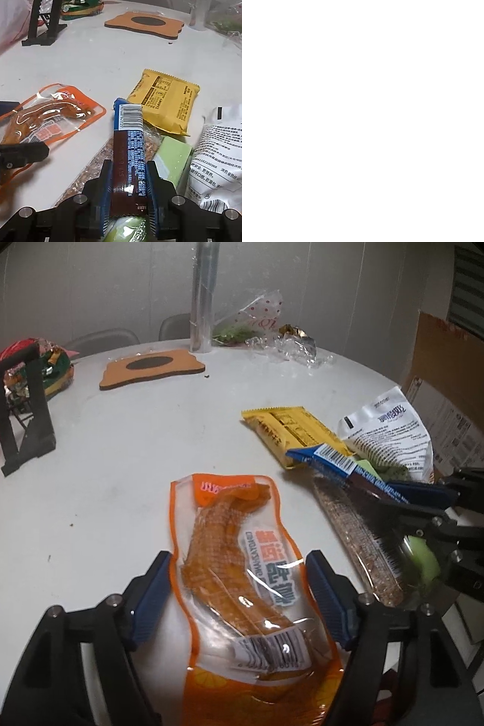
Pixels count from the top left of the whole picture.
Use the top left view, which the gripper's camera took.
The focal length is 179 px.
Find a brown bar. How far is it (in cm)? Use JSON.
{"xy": [129, 152], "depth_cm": 12.4}
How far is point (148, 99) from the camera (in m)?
0.189
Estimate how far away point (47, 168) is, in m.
0.148
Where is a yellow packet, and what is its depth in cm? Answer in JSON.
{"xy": [164, 103], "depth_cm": 18.7}
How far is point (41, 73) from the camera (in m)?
0.252
